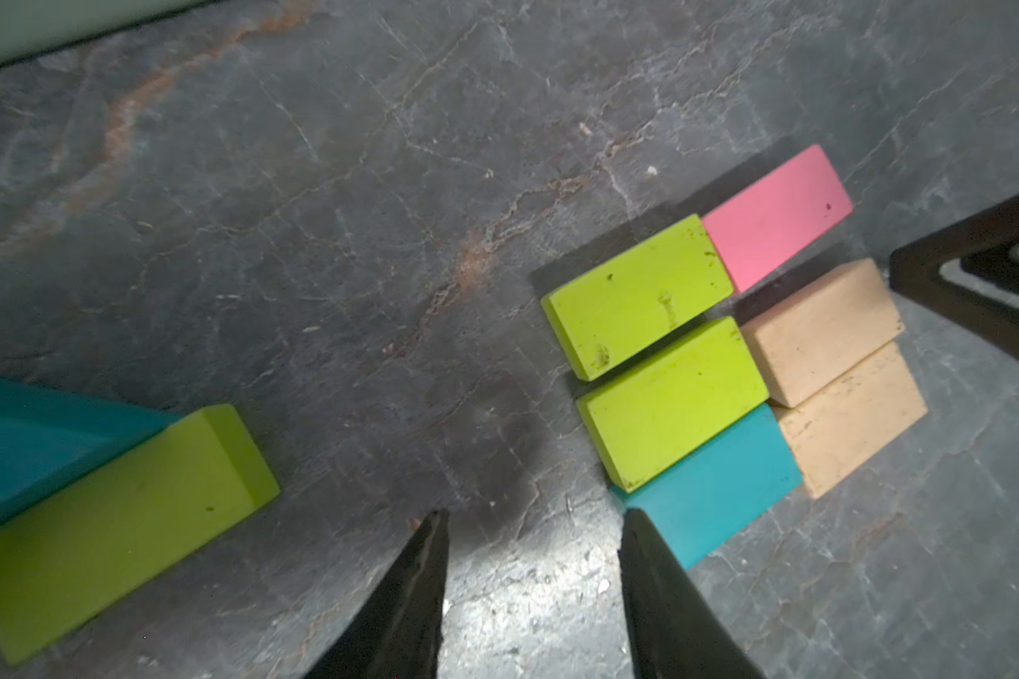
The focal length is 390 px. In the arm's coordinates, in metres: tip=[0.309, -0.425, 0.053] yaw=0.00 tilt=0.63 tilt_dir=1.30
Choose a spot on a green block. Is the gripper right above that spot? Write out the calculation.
Green block: at (618, 308)
Where the gripper would land: (512, 496)
Gap right in the image ≈ 0.033 m
Gap up in the image ≈ 0.058 m
Image right, in the arm's axes = (cos(yaw), sin(yaw)) = (cos(0.00), sin(0.00)) = (1.000, 0.000)
Image up, in the arm's axes = (-sin(yaw), cos(yaw)) = (0.000, 1.000)
Move = gap right · image right + gap up · image up = 0.033 · (1.000, 0.000) + 0.058 · (0.000, 1.000) = (0.033, 0.058) m
Target = tip + move = (0.309, -0.425) + (0.033, 0.058) = (0.342, -0.367) m
Distance to move = √(0.033² + 0.058²) = 0.067 m
Lined up (within 0.02 m)? 0.067 ≥ 0.02, so no
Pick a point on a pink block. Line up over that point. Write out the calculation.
Pink block: at (778, 216)
Where the gripper would land: (512, 496)
Gap right in the image ≈ 0.096 m
Gap up in the image ≈ 0.091 m
Image right, in the arm's axes = (cos(yaw), sin(yaw)) = (cos(0.00), sin(0.00)) = (1.000, 0.000)
Image up, in the arm's axes = (-sin(yaw), cos(yaw)) = (0.000, 1.000)
Move = gap right · image right + gap up · image up = 0.096 · (1.000, 0.000) + 0.091 · (0.000, 1.000) = (0.096, 0.091) m
Target = tip + move = (0.309, -0.425) + (0.096, 0.091) = (0.405, -0.334) m
Distance to move = √(0.096² + 0.091²) = 0.132 m
Lined up to begin with (within 0.02 m)? 0.132 ≥ 0.02, so no
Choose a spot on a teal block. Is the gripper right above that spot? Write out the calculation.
Teal block: at (739, 473)
Where the gripper would land: (512, 496)
Gap right in the image ≈ 0.075 m
Gap up in the image ≈ 0.007 m
Image right, in the arm's axes = (cos(yaw), sin(yaw)) = (cos(0.00), sin(0.00)) = (1.000, 0.000)
Image up, in the arm's axes = (-sin(yaw), cos(yaw)) = (0.000, 1.000)
Move = gap right · image right + gap up · image up = 0.075 · (1.000, 0.000) + 0.007 · (0.000, 1.000) = (0.075, 0.007) m
Target = tip + move = (0.309, -0.425) + (0.075, 0.007) = (0.384, -0.418) m
Distance to move = √(0.075² + 0.007²) = 0.075 m
Lined up (within 0.02 m)? 0.075 ≥ 0.02, so no
